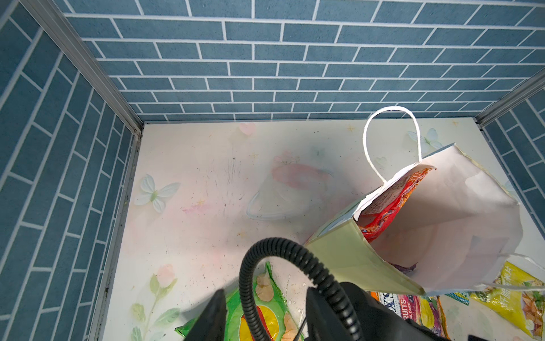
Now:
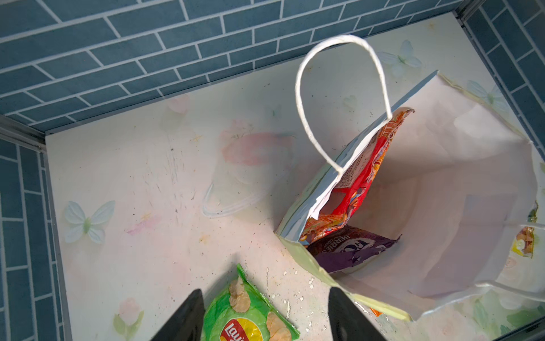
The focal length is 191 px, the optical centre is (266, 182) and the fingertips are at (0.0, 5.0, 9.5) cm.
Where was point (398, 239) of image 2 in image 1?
[413, 267]
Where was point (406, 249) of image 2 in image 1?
[421, 274]
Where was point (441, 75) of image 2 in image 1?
[457, 146]
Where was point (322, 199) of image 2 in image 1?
[364, 203]
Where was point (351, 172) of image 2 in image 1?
[381, 204]
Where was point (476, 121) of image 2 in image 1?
[480, 183]
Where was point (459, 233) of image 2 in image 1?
[466, 261]
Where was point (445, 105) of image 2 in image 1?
[459, 168]
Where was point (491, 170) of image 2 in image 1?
[491, 221]
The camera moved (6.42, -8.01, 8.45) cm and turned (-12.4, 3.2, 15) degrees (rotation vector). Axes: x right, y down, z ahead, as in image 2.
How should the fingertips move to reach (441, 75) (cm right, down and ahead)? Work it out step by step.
Same point in image 1: (457, 146)
Lens distortion: small, but non-square pixels can throw off triangulation
Depth by eye ≈ 18.2 cm
Right of the camera ≈ 16.7 cm
Down from the camera ≈ -9.6 cm
Offset = (right, down, depth) − fingertips = (16.7, -9.6, 18.2) − (0.0, 5.0, 9.5) = (16.7, -14.6, 8.7) cm
Between the fingers? no
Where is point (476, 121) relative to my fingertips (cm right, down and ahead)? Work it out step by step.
Same point in image 1: (480, 183)
Lens distortion: small, but non-square pixels can throw off triangulation
Depth by eye ≈ 19.3 cm
Right of the camera ≈ 21.2 cm
Down from the camera ≈ -5.8 cm
Offset = (right, down, depth) − fingertips = (21.2, -5.8, 19.3) − (0.0, 5.0, 9.5) = (21.2, -10.8, 9.8) cm
Between the fingers? no
